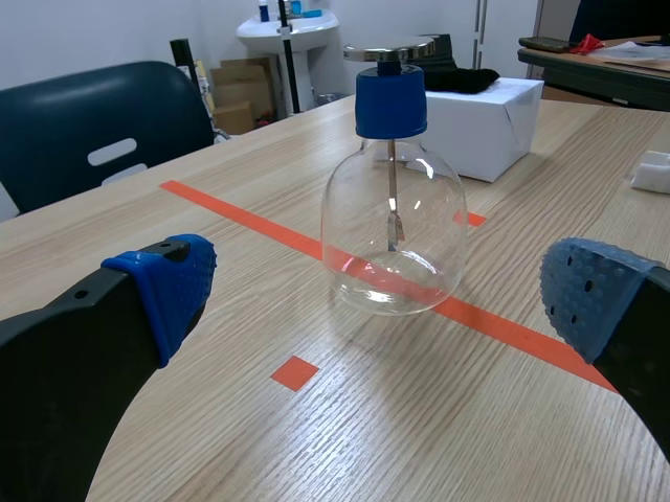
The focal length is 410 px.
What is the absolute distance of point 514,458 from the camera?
0.604 ft

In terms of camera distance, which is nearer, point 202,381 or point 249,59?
point 202,381

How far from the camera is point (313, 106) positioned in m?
2.40

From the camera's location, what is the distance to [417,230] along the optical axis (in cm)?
21.8

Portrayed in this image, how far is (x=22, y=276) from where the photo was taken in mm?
349

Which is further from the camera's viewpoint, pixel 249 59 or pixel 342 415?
pixel 249 59

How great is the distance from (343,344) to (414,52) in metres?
0.16

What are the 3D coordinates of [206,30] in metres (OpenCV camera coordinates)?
(-0.689, -1.193, 2.134)

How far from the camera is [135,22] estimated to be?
181.0cm

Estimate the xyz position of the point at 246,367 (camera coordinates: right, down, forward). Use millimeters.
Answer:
(-54, 64, 242)

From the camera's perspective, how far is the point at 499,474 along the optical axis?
0.18 metres

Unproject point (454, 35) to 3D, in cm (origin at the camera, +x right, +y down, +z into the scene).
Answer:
(66.4, -127.9, 233.3)

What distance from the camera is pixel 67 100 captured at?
0.63 metres

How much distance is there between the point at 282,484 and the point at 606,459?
0.473 ft

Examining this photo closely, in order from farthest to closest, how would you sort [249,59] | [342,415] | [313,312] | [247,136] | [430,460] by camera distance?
[249,59] → [247,136] → [313,312] → [342,415] → [430,460]

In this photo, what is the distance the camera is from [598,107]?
60.9cm

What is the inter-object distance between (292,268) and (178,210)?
0.592 feet

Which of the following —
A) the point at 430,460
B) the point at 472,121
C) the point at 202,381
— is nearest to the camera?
the point at 430,460

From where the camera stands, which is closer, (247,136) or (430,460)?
(430,460)

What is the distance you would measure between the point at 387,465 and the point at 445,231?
120 millimetres

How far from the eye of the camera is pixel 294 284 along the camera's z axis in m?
0.31

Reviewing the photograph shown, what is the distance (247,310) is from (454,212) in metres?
0.15

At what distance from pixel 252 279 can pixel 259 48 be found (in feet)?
6.74
